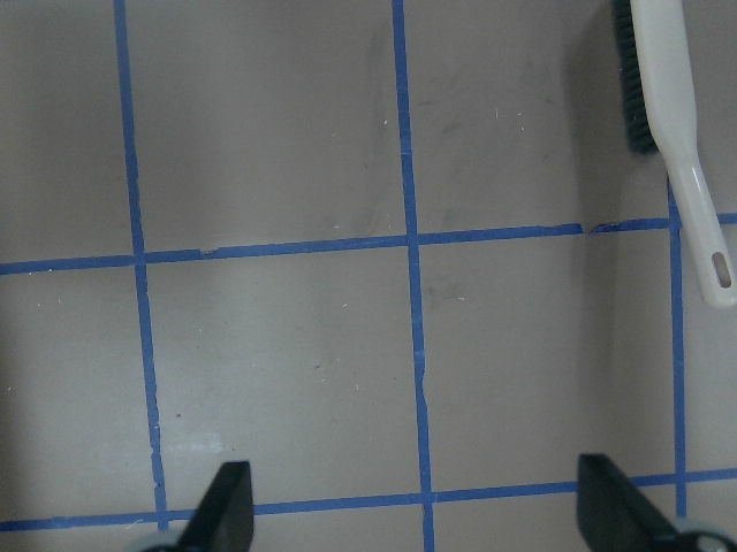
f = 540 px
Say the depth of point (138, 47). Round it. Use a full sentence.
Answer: Point (138, 47) is at a depth of 46 cm.
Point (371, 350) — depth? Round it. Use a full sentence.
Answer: Judging by eye, point (371, 350) is 49 cm from the camera.
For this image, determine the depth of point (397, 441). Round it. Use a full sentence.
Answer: The distance from the camera to point (397, 441) is 49 cm.
